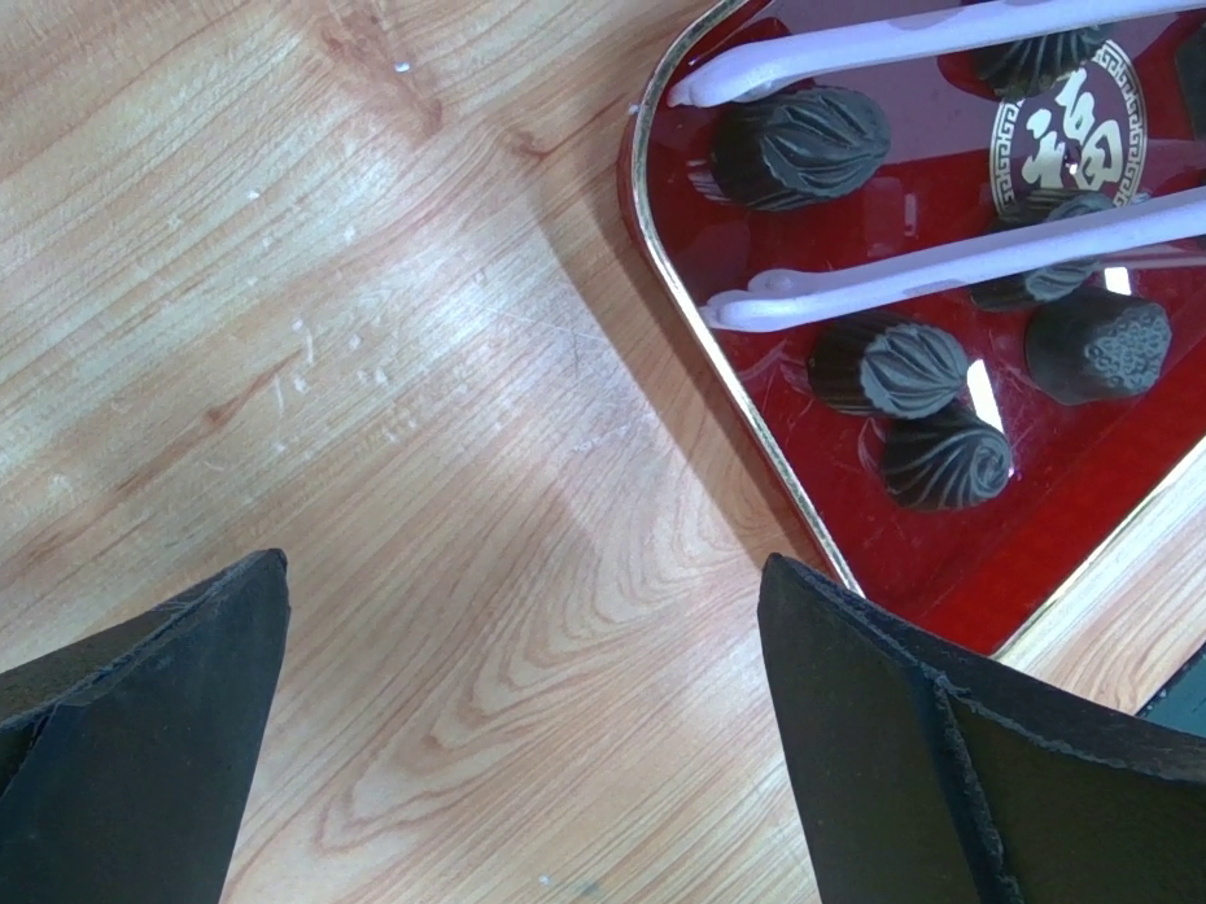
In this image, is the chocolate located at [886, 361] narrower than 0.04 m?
Yes

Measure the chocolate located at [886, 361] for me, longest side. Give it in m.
0.036

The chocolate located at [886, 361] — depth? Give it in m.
0.182

